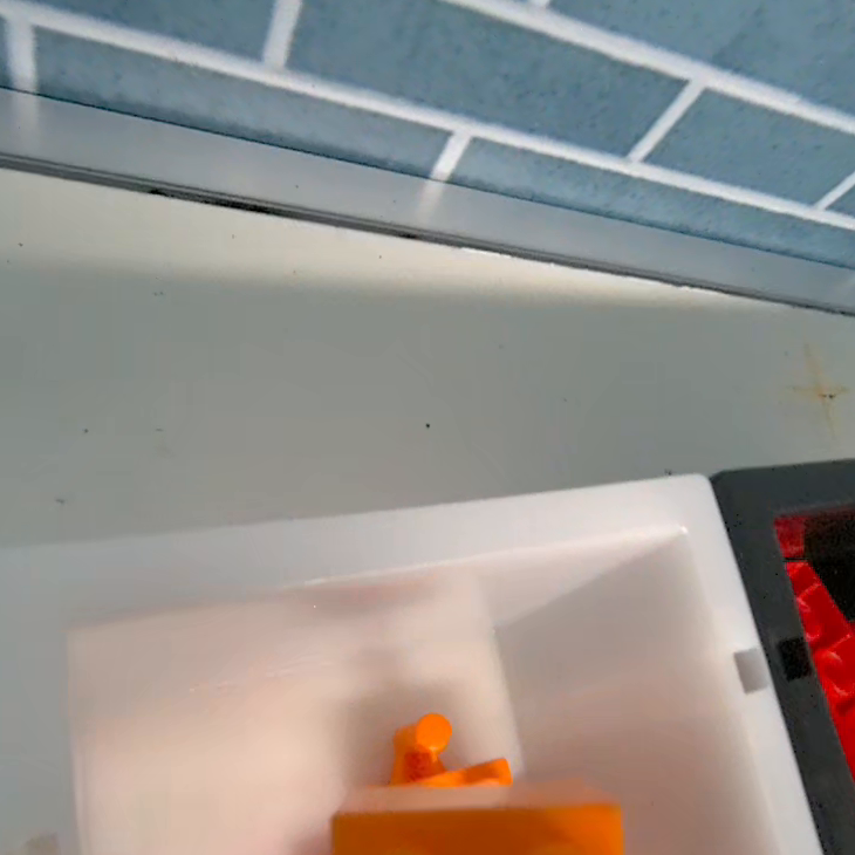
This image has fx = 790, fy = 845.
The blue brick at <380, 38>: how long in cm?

Best guess, 11.5 centimeters.

